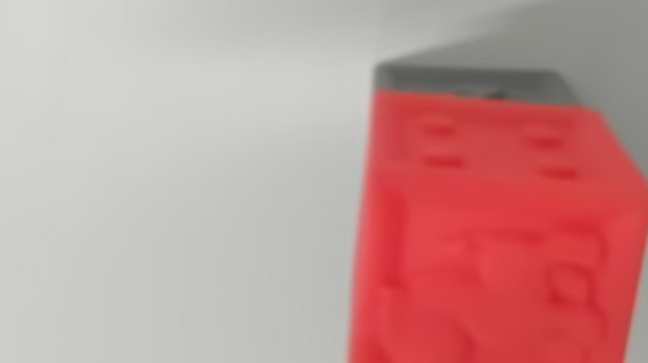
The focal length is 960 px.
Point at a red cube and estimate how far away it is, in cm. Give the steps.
Position in the image: (506, 217)
Endpoints: (359, 235), (641, 258)
Apparent size = sqrt((641 - 359)**2 + (258 - 235)**2) = 283 px
True size ~ 5.4 cm
Distance from the camera = focal length * true size / apparent size = 960 * 5.4 / 283 = 18.3 cm
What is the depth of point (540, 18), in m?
0.276
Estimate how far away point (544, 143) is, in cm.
20.8
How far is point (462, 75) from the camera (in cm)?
27.7
